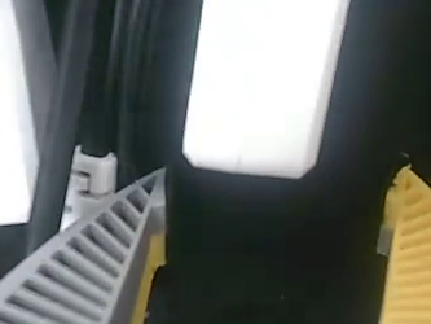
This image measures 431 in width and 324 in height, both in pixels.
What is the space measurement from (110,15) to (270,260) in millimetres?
63

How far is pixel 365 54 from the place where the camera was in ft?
0.38

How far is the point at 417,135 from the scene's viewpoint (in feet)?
0.39

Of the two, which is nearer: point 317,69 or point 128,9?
point 317,69

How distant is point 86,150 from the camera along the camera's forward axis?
11.6 cm

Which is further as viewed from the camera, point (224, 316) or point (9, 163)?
point (224, 316)

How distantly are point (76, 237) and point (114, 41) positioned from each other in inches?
1.42

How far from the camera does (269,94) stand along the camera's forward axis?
84 mm

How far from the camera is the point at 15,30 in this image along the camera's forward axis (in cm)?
9.2

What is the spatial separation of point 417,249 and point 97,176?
0.06 meters

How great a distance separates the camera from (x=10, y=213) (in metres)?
0.10

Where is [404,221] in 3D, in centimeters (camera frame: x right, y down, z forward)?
(3.5, 1.1, 10.9)

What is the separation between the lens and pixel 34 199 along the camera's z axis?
0.10 metres

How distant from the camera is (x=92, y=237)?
10.6 cm

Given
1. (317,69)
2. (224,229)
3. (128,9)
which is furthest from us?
(224,229)

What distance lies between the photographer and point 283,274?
0.433ft

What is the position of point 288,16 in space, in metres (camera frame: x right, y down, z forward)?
(0.010, -0.020, 0.081)

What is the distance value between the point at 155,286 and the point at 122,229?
0.104 feet

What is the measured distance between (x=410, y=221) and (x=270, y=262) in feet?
0.11

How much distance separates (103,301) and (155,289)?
0.04 m

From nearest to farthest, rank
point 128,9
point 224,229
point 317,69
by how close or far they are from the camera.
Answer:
point 317,69 < point 128,9 < point 224,229

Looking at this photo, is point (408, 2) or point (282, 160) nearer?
point (282, 160)

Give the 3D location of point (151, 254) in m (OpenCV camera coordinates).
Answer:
(-0.012, 0.017, 0.112)
